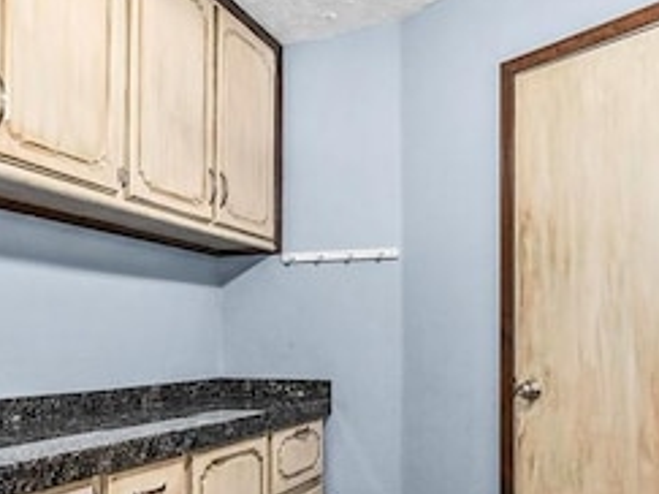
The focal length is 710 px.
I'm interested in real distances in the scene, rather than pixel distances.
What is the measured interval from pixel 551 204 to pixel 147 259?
5.05 ft

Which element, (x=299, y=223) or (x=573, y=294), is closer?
(x=573, y=294)

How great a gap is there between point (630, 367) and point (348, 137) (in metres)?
1.56

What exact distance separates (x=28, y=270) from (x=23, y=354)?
0.27 metres

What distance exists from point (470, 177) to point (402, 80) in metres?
0.61

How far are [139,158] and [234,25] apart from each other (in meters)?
0.91

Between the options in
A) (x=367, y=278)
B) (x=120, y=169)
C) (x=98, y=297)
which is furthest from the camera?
(x=367, y=278)

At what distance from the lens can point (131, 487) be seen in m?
1.75

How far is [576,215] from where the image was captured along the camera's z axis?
2435 mm

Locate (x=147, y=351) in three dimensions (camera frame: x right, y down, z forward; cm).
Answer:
(-74, 43, 280)

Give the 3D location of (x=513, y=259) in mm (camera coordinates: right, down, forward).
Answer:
(648, 59, 2590)

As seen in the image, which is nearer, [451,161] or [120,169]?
[120,169]

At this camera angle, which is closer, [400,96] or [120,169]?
[120,169]

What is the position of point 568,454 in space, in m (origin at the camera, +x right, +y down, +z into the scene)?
(0.79, 0.70, 2.35)

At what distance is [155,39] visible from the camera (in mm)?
2391

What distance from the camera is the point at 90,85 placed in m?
2.06

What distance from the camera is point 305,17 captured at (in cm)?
312

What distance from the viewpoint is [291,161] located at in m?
3.30

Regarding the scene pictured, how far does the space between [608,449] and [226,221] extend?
5.16 ft

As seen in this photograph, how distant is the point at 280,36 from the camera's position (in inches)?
130

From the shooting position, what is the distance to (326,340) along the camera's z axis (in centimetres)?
313

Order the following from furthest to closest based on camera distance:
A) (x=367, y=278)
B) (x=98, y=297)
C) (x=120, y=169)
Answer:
(x=367, y=278) → (x=98, y=297) → (x=120, y=169)

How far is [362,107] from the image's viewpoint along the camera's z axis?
322cm
